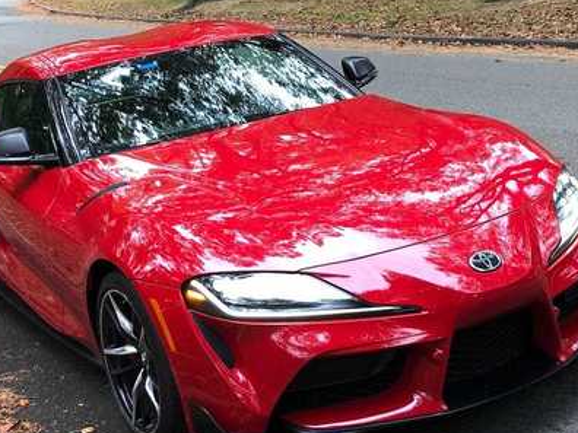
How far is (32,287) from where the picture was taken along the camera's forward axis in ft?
16.6

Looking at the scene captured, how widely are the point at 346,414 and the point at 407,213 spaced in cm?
77

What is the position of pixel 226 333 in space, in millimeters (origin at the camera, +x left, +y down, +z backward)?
(211, 396, -3425)

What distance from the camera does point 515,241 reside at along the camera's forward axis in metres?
3.62

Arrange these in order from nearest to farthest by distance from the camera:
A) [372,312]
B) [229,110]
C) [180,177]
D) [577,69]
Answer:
[372,312] < [180,177] < [229,110] < [577,69]

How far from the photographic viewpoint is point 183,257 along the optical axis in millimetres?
3619

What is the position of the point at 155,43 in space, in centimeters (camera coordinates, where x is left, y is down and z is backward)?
(73, -95, -549)

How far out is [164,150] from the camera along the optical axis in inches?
183

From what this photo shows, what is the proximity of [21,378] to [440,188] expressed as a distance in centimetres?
247

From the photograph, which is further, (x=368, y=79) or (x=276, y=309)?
(x=368, y=79)

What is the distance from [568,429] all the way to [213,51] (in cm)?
276

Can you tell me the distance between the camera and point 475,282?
342 centimetres

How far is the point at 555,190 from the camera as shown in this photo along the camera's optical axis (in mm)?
4044

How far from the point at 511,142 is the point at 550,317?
1.05 m

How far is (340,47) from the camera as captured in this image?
17476 millimetres

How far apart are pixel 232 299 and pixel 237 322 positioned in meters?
0.09

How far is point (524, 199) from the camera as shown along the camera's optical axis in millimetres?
3858

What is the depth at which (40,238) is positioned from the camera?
4.72 meters

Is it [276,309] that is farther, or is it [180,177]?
[180,177]

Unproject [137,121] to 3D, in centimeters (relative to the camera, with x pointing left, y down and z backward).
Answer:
(74, -46, -491)

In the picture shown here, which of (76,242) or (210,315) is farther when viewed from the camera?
(76,242)

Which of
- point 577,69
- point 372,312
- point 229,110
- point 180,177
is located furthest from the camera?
point 577,69

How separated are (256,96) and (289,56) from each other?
0.51 m
